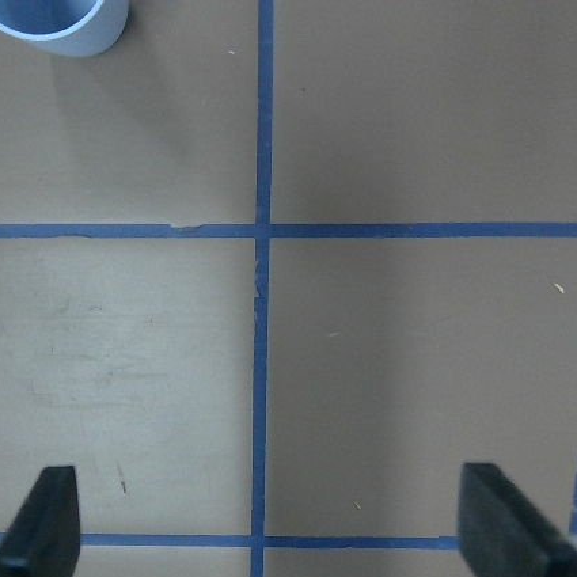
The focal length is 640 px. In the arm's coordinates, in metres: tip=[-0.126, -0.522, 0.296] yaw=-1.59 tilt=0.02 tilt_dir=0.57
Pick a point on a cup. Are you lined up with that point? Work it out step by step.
Cup: at (42, 21)
Spot straight below the gripper: (252, 300)
Gap right in the image ≈ -0.128 m
Gap up in the image ≈ 0.181 m
Image right, in the arm's axes = (cos(yaw), sin(yaw)) = (cos(-1.59), sin(-1.59)) = (-0.019, -1.000)
Image up, in the arm's axes = (-sin(yaw), cos(yaw)) = (1.000, -0.019)
Move = gap right × image right + gap up × image up = -0.128 × (-0.019, -1.000) + 0.181 × (1.000, -0.019) = (0.183, 0.125) m
New position = tip + move = (-0.126, -0.522) + (0.183, 0.125) = (0.057, -0.397) m
Distance to move = √(0.183² + 0.125²) = 0.222 m
Lined up (within 0.02 m)? 0.222 ≥ 0.02, so no
